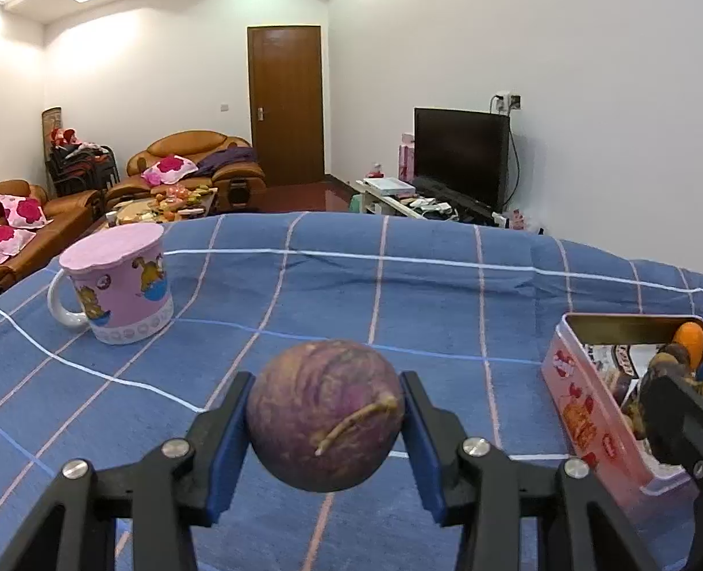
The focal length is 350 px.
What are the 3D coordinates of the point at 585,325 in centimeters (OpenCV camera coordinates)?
(18.4, 3.0, 23.1)

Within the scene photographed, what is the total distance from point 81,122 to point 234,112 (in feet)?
6.356

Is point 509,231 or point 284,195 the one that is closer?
point 509,231

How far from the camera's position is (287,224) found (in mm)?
348

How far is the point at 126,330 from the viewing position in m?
0.253

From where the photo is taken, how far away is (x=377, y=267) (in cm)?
31.3

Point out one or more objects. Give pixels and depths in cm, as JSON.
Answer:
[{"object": "round purple fruit", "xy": [325, 415], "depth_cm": 8.2}, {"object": "box", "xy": [588, 416], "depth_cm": 16.5}, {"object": "pink lidded mug", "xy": [120, 290], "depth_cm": 23.7}]

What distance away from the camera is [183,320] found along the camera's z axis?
293 mm

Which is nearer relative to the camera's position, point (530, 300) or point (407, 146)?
point (530, 300)

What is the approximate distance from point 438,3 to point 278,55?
256.2 cm

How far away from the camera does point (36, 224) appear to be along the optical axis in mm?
1886

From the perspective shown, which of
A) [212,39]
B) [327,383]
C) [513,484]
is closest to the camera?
[513,484]

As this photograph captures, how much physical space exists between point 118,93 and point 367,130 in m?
2.947

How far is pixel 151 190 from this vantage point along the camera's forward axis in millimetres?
2724

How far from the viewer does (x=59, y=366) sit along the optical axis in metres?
0.218

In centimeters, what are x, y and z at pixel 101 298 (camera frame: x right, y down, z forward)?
(-20.0, 1.0, 23.2)

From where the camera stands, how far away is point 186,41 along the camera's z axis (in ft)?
9.993

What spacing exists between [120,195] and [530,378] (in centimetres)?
340.4
